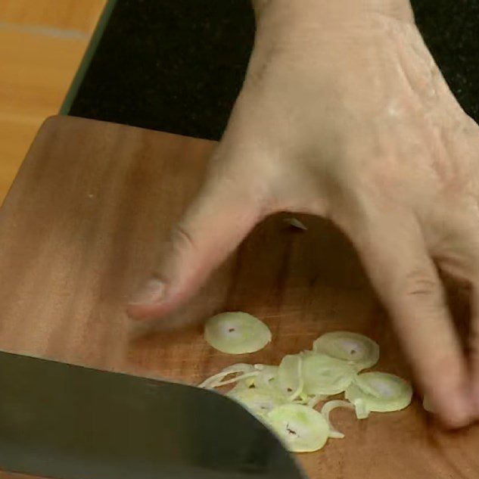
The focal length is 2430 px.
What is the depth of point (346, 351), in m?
0.931
